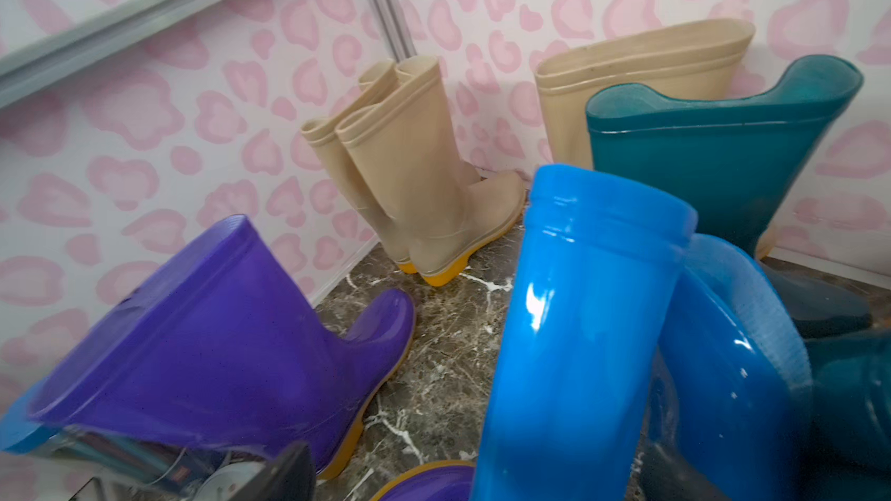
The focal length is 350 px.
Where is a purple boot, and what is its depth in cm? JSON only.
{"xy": [212, 364], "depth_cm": 28.0}
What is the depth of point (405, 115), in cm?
38.3
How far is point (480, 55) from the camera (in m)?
0.565
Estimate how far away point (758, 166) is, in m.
0.246
